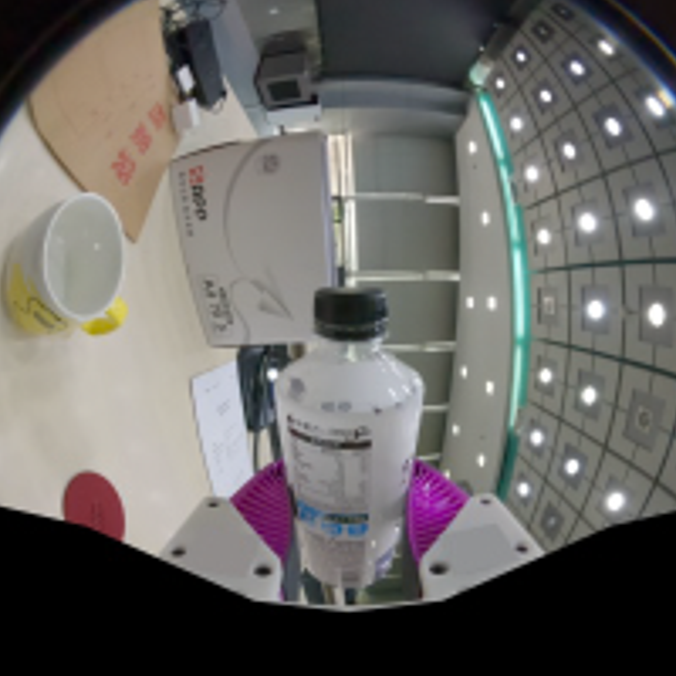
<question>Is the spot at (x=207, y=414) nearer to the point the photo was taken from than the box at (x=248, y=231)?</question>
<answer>No</answer>
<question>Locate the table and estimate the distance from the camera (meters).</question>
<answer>(x=157, y=390), 0.32 meters</answer>
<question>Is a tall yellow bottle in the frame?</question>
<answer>No</answer>
